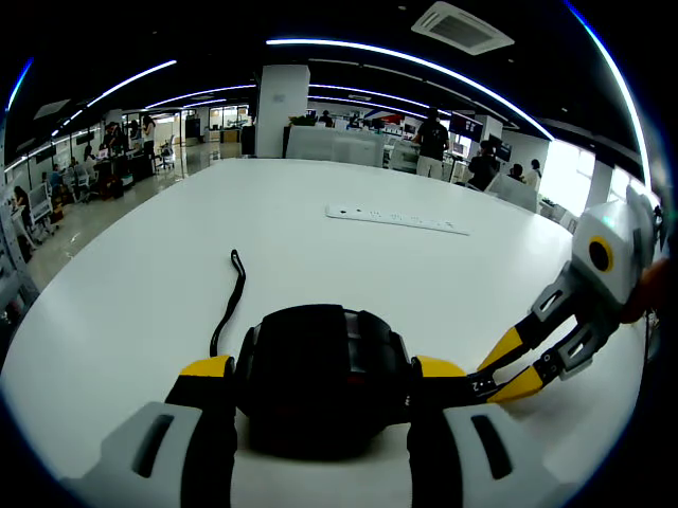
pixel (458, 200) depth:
0.655 meters
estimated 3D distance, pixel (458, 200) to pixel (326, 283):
0.639 meters
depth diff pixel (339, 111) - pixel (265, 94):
1.134 meters
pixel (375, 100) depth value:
4.889 meters
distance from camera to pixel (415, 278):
0.256 meters
